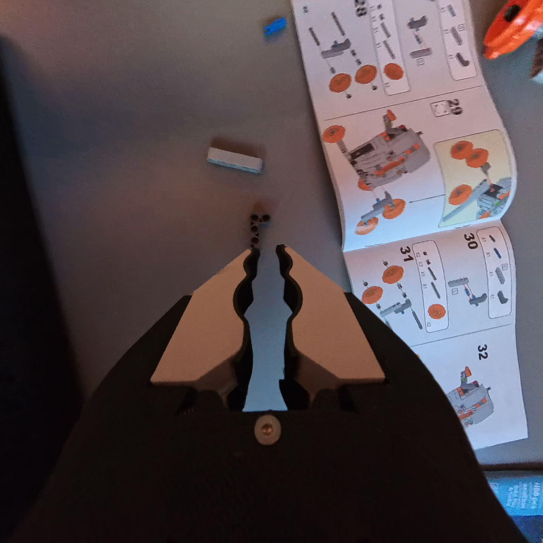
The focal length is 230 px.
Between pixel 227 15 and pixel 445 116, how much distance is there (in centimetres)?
16.9

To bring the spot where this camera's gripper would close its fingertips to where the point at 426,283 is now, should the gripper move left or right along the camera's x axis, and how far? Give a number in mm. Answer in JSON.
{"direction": "right", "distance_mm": 119}

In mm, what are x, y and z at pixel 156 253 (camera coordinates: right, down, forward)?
(-85, -13, 170)

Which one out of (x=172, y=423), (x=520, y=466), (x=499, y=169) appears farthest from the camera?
(x=520, y=466)

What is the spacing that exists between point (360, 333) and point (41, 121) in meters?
0.24

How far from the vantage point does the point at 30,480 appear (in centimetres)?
15.7

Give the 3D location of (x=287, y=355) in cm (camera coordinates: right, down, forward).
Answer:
(0.5, 2.9, 7.8)

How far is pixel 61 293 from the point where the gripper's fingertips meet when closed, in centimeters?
15.8

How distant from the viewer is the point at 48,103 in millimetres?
160

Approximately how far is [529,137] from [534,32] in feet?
0.21

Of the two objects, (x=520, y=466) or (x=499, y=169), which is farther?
(x=520, y=466)

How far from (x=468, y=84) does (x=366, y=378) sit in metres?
0.22

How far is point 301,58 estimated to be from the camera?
6.45 inches

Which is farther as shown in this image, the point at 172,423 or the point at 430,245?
the point at 430,245

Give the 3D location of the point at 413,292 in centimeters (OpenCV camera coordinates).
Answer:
(10.8, 1.6, 17.2)

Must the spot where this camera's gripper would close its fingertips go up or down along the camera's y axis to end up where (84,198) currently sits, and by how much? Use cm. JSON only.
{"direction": "up", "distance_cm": 4.0}

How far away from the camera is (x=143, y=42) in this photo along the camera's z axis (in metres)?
0.16

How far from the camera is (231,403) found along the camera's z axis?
179 mm

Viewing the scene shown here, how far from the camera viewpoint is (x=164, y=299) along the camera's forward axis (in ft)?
0.57

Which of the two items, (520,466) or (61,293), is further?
(520,466)

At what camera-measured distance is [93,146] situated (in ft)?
0.53

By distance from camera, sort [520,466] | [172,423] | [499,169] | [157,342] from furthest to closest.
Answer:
[520,466], [499,169], [157,342], [172,423]

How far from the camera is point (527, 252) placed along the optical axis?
0.18 m

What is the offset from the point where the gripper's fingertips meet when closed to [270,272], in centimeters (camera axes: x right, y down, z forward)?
(0.1, 1.4, 2.1)

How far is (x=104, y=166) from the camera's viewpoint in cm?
16.4

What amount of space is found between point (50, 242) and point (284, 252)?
174 millimetres
